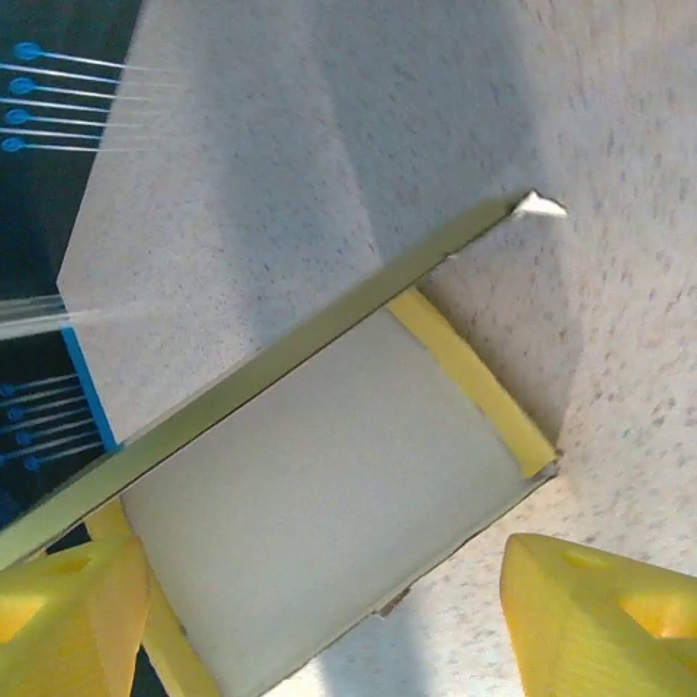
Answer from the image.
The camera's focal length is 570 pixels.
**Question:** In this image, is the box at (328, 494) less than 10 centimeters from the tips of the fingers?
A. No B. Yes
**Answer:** A

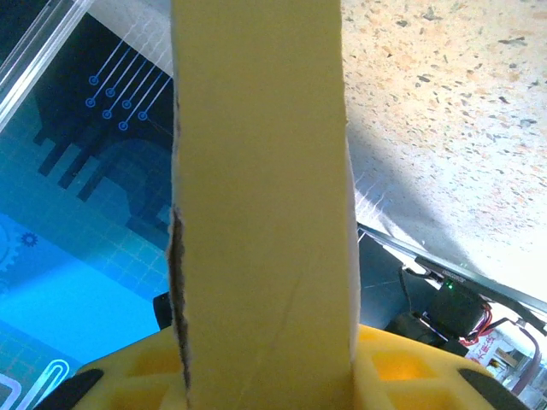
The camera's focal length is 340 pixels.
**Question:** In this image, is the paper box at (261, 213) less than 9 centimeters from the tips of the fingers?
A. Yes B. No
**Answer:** A

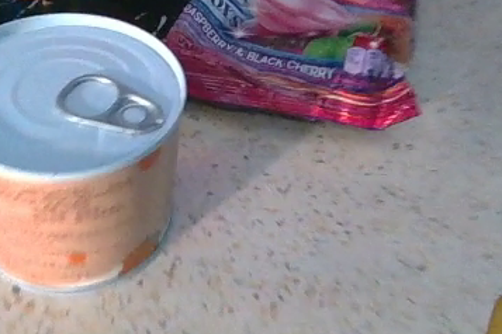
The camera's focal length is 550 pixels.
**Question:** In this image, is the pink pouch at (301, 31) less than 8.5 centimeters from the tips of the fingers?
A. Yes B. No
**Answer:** B

